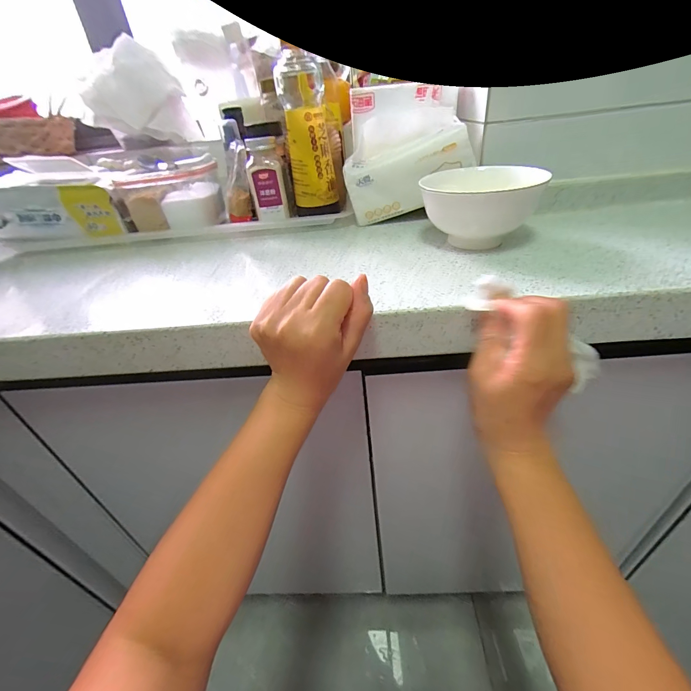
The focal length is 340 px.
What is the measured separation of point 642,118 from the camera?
53.1cm

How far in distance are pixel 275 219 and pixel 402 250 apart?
0.712ft

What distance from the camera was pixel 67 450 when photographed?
529 millimetres

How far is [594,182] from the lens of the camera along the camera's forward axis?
428mm

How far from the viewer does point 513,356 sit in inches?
9.61

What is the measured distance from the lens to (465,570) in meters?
0.705

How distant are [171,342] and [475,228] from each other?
325 millimetres

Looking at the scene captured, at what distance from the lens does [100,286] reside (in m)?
0.396

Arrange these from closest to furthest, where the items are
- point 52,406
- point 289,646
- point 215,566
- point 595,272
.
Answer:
point 215,566
point 595,272
point 52,406
point 289,646

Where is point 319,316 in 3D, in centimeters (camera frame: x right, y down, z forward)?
(-1.8, -2.1, 23.7)

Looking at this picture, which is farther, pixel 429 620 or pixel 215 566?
pixel 429 620

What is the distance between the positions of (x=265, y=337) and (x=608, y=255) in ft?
1.089

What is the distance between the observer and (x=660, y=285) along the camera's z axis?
0.892 ft

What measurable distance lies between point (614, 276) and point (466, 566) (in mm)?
658

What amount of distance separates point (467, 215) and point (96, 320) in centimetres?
38.9

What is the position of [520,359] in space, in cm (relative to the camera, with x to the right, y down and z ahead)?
(12.3, 1.0, 24.0)

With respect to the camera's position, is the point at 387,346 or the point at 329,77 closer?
the point at 387,346

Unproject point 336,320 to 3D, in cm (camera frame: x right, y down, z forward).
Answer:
(-0.6, -1.8, 24.3)

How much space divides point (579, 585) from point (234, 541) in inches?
9.73

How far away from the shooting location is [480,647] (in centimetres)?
70.7

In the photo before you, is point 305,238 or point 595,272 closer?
point 595,272

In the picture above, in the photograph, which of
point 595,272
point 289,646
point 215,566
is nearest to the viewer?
point 215,566

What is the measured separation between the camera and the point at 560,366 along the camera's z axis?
24.6 centimetres
